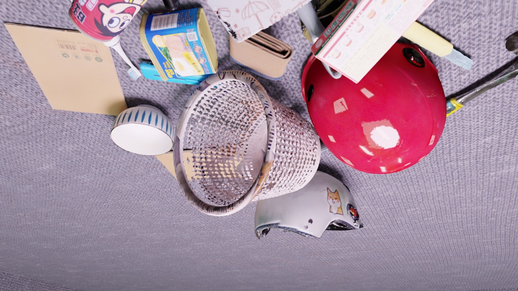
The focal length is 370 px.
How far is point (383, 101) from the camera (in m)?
0.504
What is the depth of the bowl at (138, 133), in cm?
71.4
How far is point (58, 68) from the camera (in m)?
0.636
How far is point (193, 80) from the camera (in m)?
0.618
